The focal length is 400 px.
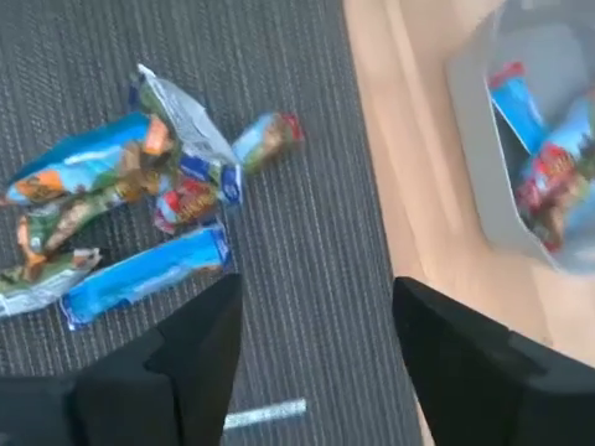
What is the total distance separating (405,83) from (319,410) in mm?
287

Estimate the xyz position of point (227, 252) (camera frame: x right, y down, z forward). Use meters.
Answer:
(-0.055, 0.023, 0.315)

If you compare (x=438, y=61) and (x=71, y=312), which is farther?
(x=438, y=61)

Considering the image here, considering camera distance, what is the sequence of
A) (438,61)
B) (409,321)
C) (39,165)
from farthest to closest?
1. (438,61)
2. (39,165)
3. (409,321)

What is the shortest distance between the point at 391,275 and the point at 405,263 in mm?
17

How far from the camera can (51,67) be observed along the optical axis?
300 millimetres

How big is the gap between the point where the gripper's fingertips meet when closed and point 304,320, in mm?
239

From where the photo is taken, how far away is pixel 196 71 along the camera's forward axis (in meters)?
0.315

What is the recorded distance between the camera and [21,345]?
31.1 cm

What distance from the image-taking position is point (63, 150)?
0.272 m

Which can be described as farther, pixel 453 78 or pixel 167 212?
pixel 453 78

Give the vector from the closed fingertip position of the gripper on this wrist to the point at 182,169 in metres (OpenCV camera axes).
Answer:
(-0.086, -0.056, 0.169)

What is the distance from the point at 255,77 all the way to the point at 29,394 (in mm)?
317

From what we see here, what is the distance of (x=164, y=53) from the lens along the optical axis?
0.311m

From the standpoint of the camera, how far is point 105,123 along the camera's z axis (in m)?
0.310

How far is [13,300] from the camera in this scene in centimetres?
29.1

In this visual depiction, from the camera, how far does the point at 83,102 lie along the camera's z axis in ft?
1.002

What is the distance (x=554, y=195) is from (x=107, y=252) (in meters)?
0.356

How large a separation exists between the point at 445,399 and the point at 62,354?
1.080 feet

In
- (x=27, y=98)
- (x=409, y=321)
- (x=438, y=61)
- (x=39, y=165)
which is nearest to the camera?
(x=409, y=321)

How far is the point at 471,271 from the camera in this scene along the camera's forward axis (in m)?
0.357

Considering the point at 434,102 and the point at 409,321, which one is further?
the point at 434,102

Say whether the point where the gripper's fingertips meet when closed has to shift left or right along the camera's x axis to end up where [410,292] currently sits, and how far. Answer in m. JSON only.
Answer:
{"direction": "right", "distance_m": 0.021}

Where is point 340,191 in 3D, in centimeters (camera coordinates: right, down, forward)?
(3.5, -2.6, 33.6)

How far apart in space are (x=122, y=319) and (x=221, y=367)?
0.282 metres

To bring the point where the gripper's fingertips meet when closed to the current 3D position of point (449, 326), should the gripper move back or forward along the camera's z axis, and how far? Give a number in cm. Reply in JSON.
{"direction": "back", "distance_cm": 3.3}

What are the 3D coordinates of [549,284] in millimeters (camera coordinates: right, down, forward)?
(225, 55, 366)
